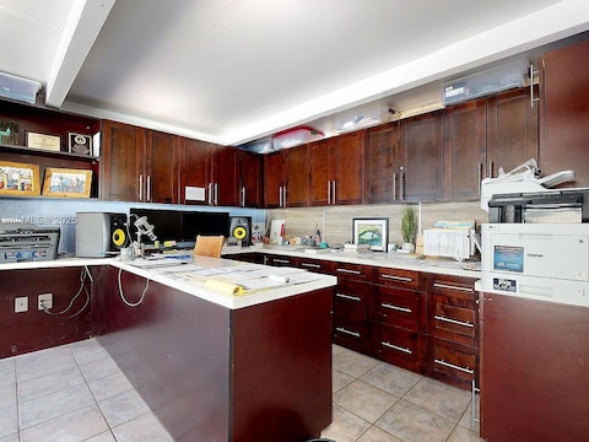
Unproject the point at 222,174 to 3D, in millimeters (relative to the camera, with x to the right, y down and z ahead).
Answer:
(-980, -645, 4132)

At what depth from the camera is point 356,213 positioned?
3533mm

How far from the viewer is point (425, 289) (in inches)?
88.9

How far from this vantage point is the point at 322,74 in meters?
2.54

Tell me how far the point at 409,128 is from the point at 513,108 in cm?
86

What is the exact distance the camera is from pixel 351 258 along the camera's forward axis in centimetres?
278

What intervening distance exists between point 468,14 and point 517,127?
3.15 feet

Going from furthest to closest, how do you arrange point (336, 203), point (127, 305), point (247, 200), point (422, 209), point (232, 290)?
1. point (247, 200)
2. point (336, 203)
3. point (422, 209)
4. point (127, 305)
5. point (232, 290)

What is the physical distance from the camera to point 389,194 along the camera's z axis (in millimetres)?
2953

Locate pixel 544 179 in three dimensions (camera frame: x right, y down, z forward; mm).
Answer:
(1316, -216, 1433)

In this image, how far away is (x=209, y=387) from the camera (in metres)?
1.34

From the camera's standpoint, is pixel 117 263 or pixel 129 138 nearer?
pixel 117 263

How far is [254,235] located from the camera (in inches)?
175

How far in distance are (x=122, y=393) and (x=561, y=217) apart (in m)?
2.99

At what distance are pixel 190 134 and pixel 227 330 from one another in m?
3.60

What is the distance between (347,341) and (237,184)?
2.63m

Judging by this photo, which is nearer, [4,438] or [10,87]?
[4,438]

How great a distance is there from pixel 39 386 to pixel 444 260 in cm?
334

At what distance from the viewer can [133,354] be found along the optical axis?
7.18ft

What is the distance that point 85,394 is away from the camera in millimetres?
2159

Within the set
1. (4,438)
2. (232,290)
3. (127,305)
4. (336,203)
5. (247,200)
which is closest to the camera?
(232,290)

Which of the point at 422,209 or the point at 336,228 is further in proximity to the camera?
the point at 336,228

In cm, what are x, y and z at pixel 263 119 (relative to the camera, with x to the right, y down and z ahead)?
(-38, -129, 371)
